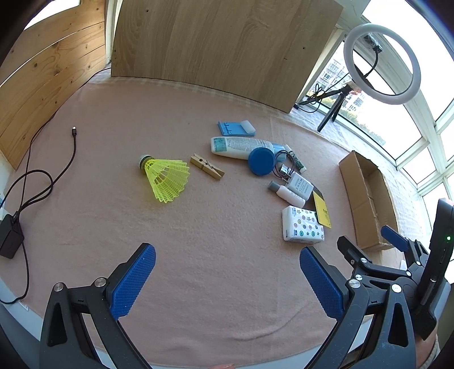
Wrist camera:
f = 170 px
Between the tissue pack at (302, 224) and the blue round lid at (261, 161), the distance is 0.126 metres.
